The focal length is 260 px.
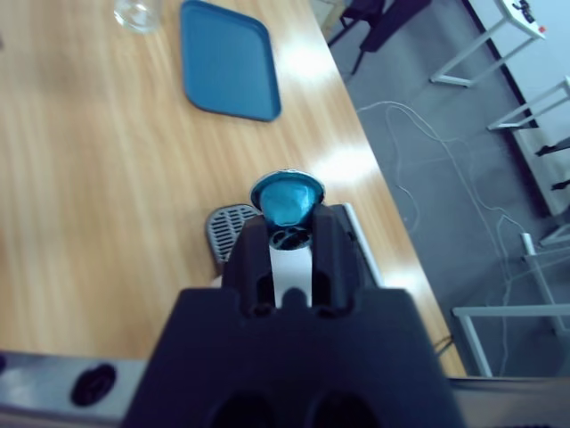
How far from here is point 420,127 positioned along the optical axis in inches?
87.19

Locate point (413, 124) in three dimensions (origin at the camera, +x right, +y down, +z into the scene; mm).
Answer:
(1001, -842, 2179)

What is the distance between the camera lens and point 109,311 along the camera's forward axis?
294mm

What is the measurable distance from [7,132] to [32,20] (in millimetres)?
187

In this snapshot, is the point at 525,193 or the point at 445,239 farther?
the point at 525,193

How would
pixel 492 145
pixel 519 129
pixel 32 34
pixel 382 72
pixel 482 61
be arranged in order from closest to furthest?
pixel 32 34
pixel 382 72
pixel 492 145
pixel 519 129
pixel 482 61

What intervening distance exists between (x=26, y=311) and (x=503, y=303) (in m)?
2.669

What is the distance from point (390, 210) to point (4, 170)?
60.1cm

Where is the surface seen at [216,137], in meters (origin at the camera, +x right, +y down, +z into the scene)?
(-0.120, -0.142, 0.422)

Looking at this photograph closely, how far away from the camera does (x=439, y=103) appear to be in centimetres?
250.4

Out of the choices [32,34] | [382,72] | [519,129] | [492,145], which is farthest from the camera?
[519,129]

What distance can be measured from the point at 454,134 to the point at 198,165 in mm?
2767

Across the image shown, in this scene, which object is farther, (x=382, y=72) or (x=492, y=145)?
(x=492, y=145)

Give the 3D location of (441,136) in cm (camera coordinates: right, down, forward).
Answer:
(131.6, -79.2, 233.1)

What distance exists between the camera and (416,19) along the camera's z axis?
2.833 m

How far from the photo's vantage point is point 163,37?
1.413 feet

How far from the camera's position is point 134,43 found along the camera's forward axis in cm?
40.4

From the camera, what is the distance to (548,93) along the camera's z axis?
8.207ft

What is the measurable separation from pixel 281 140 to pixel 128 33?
0.288 m

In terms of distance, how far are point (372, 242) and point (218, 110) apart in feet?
1.189

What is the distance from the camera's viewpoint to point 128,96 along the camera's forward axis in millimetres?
376

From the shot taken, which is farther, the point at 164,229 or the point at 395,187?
the point at 395,187

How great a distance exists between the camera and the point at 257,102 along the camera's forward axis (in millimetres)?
480
